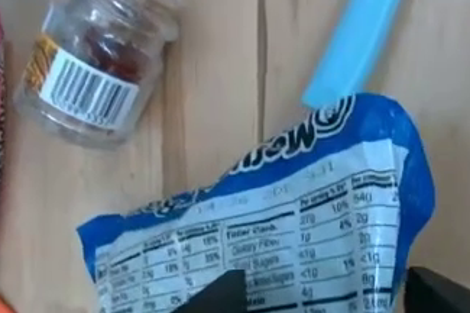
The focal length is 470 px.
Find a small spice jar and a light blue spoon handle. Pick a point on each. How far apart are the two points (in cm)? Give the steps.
Small spice jar: at (99, 57), depth ≈ 15.2 cm
Light blue spoon handle: at (359, 29), depth ≈ 13.7 cm
Offset across the image ≈ 8.2 cm
Depth offset = 15.2 − 13.7 = 1.5 cm
Distance = √(offset across the image² + depth offset²) = √(8.2² + 1.5²) = 8.3 cm
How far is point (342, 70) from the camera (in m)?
0.14
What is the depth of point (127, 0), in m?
0.15
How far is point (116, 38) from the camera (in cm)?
15.2
